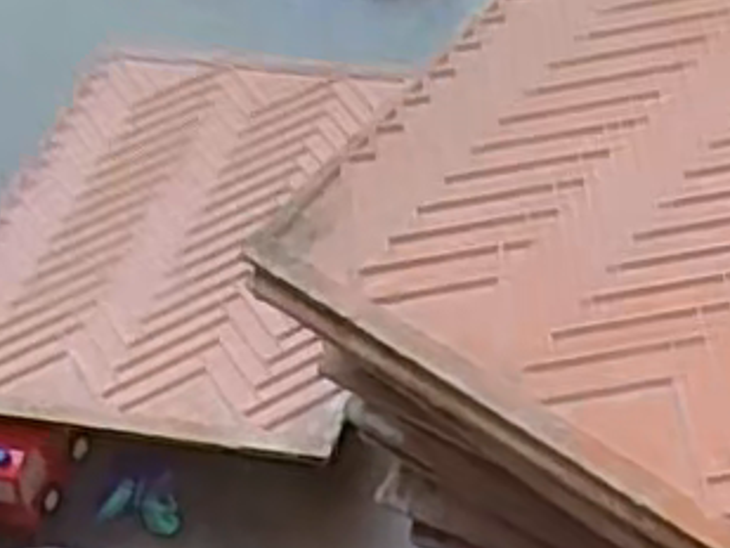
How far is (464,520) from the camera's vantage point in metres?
0.687

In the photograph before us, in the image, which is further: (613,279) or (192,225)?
(192,225)

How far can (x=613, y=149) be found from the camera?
604 millimetres

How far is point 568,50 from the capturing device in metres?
0.636

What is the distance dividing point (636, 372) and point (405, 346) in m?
0.096

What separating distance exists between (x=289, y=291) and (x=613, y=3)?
0.206m

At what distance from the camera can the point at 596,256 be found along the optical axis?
0.579 m

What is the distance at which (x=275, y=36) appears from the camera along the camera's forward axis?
1016mm

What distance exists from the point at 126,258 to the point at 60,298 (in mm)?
45

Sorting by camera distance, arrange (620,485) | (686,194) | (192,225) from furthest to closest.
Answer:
(192,225) → (686,194) → (620,485)

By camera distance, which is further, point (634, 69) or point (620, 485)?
point (634, 69)

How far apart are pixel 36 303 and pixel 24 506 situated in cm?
12.1

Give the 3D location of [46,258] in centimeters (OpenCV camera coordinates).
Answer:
(-18.9, -0.9, 85.3)

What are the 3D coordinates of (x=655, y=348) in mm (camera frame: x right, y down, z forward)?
(118, 30, 551)

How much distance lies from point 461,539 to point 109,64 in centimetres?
45.5

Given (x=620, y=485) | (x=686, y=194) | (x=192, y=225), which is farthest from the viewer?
(x=192, y=225)

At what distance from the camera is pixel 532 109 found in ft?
2.048

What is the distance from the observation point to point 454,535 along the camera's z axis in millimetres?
693

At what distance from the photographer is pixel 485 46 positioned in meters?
0.646

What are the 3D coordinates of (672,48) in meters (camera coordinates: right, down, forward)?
(0.141, -0.104, 0.625)

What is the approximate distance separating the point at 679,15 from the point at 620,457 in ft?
0.730

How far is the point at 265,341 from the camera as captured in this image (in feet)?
2.629
